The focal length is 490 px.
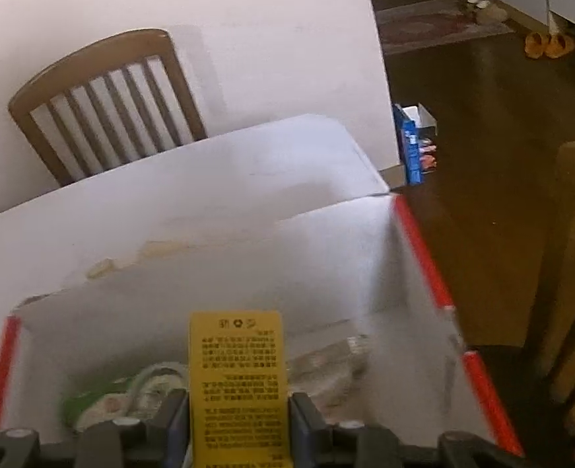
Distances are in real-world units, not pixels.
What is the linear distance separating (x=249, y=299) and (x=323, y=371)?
2.98 inches

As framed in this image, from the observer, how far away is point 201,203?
0.527m

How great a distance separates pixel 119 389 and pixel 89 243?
10.05 inches

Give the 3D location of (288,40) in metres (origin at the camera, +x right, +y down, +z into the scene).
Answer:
(0.010, -0.519, 1.251)

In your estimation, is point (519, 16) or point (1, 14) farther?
point (519, 16)

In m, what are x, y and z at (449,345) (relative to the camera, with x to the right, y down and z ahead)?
(0.083, 0.054, 0.235)

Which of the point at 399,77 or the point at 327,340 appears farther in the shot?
the point at 399,77

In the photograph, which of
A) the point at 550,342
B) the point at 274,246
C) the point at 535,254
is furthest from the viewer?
the point at 535,254

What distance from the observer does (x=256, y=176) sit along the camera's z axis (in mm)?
537

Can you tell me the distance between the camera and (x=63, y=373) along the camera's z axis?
0.349m

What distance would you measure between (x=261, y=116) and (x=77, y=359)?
1.121 m

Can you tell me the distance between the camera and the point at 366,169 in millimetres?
499

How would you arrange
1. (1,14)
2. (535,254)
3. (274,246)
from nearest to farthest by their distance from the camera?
(274,246)
(1,14)
(535,254)

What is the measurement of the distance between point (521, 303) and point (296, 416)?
1257 mm

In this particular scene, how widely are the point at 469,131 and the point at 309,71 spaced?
31.01 inches

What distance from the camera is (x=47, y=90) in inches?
43.02

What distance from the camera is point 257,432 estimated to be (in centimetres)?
13.0

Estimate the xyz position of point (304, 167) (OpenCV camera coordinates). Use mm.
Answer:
(19, -71, 527)

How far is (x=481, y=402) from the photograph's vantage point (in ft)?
0.638

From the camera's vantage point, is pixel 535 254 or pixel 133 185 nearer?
pixel 133 185

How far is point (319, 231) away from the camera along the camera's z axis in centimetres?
31.1

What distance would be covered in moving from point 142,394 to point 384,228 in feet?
0.637

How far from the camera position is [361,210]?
305mm
